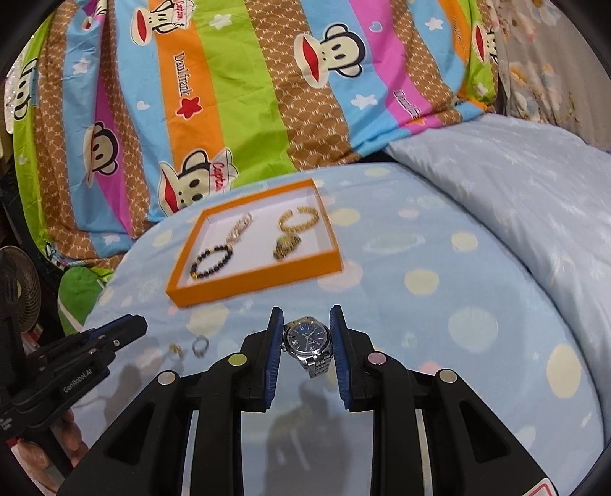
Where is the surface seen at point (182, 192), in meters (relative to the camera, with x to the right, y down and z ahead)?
(-0.295, -0.153, 0.493)

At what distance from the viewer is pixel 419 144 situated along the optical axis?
1.339 feet

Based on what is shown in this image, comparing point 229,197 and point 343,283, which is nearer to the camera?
point 343,283

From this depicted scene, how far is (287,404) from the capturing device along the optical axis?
0.15 m

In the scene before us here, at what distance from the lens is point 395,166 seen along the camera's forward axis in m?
0.44

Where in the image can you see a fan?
(19,294)

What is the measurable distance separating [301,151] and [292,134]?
55 millimetres

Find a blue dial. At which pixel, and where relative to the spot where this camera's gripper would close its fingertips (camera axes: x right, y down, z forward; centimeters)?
(307, 340), offset (-0.1, 0.5, -1.5)

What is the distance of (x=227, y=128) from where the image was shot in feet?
1.56

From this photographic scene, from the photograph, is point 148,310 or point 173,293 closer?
point 173,293

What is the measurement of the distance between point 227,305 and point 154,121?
0.52 meters

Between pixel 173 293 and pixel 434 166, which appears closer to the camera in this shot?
pixel 173 293

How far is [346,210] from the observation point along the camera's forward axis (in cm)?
34.2

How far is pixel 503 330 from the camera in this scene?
0.14 metres

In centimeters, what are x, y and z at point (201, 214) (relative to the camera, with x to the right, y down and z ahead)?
(-18.8, -7.5, 38.9)

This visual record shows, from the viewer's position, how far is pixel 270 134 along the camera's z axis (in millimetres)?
486

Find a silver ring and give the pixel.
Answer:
(199, 345)

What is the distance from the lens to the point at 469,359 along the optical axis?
0.461 feet

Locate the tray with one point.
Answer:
[252, 284]

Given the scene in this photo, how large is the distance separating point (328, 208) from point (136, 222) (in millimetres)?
516

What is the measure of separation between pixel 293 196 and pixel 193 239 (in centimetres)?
18.4

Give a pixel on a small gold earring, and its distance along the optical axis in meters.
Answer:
(176,349), 0.215 meters
